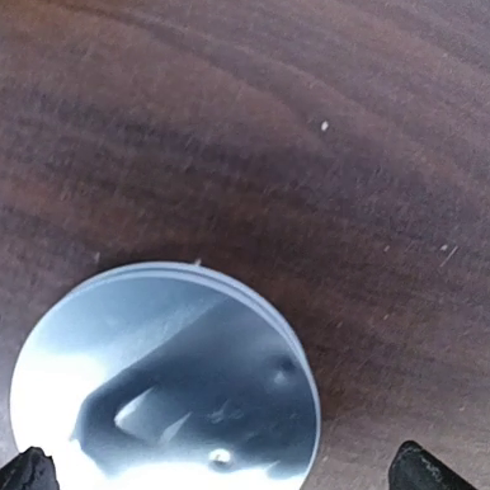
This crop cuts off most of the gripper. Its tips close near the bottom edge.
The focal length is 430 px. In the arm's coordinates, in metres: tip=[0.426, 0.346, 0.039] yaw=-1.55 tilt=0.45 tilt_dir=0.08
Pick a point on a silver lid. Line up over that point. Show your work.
Silver lid: at (164, 386)
Where the gripper would land: (222, 454)
Error right in the picture ≈ -0.014 m
Error up in the picture ≈ 0.019 m
Picture right, in the arm's axes = (cos(yaw), sin(yaw)) = (cos(-1.55), sin(-1.55)) = (0.021, -1.000)
Picture up, in the arm's axes = (-sin(yaw), cos(yaw)) = (1.000, 0.021)
Move = error right × picture right + error up × picture up = -0.014 × (0.021, -1.000) + 0.019 × (1.000, 0.021) = (0.019, 0.014) m
Target = tip + move = (0.426, 0.346) + (0.019, 0.014) = (0.445, 0.360) m
Length of the move = √(0.019² + 0.014²) = 0.024 m
Lined up before the move (within 0.02 m)? 0.024 ≥ 0.02, so no
